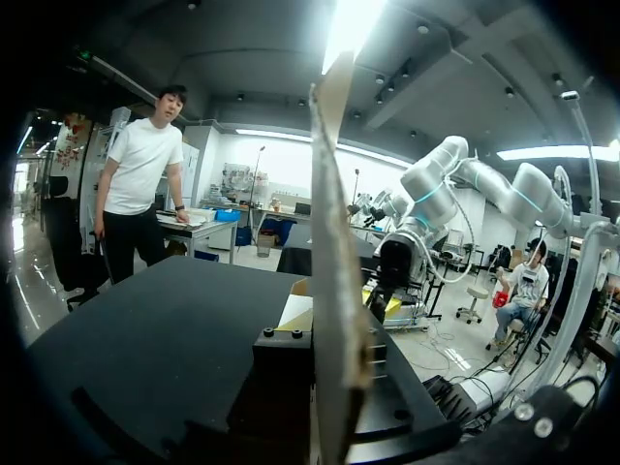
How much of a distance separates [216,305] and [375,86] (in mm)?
3864

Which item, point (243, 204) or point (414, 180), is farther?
point (243, 204)

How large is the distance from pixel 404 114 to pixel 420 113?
1.220 ft

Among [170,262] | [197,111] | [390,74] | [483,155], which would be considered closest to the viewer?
[170,262]

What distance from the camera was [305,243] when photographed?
1294 mm

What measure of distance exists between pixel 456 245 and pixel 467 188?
5.311 feet

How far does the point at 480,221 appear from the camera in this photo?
14.179 feet

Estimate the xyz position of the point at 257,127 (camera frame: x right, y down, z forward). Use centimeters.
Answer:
(-136.8, -248.8, 387.4)

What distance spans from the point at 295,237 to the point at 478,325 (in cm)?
239.4

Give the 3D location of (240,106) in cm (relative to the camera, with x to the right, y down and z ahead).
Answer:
(-177.3, -303.1, 364.3)

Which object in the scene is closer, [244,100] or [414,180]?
[414,180]

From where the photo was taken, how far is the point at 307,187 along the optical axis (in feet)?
15.232

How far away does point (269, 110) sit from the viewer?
375.9 cm

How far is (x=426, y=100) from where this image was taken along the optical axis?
258.2cm

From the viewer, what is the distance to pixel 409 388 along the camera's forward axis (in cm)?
24.2

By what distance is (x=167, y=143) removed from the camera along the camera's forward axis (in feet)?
2.799

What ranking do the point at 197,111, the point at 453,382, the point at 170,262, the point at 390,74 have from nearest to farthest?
the point at 170,262, the point at 453,382, the point at 390,74, the point at 197,111

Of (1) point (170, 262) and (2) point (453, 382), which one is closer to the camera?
(1) point (170, 262)

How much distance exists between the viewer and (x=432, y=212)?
1.611 ft

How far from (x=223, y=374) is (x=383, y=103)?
3.890 meters

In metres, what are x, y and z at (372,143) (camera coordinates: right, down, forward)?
(1.212, -2.176, 4.153)

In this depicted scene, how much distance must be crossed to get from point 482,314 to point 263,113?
553.1cm

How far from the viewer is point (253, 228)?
14.001ft
